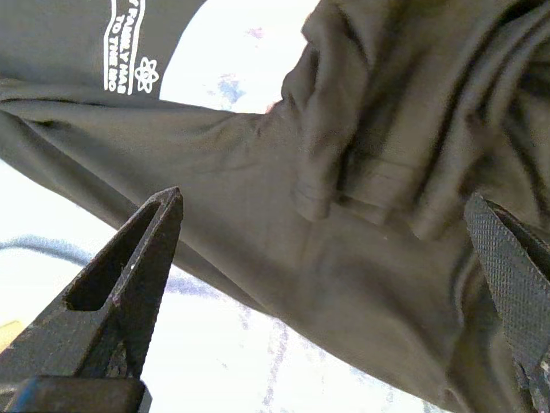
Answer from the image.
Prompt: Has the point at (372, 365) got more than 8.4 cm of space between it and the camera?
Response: yes

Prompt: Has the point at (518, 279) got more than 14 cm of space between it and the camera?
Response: no

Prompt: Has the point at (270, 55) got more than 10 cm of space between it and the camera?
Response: yes

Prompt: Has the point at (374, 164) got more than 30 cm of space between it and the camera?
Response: no

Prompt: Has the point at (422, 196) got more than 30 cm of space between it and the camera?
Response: no

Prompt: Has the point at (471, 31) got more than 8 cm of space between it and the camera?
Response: yes

